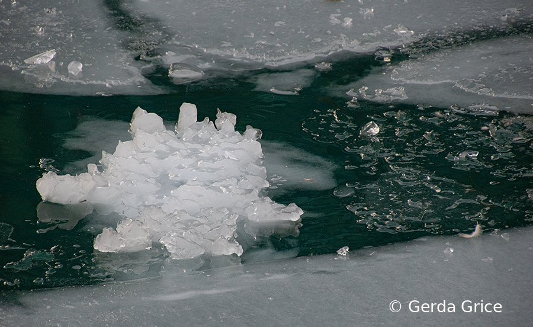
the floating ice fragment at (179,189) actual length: 0.80 metres
